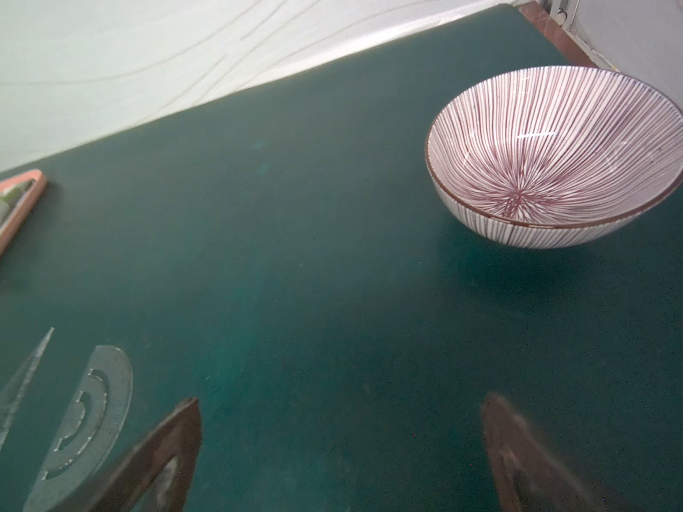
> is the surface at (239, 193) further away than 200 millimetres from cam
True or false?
true
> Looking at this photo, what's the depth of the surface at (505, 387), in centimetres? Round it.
16 centimetres
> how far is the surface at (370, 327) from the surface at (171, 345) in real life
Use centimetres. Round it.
15 centimetres
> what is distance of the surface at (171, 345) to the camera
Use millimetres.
217 millimetres
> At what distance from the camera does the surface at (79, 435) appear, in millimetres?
198 millimetres
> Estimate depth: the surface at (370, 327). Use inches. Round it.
7 inches
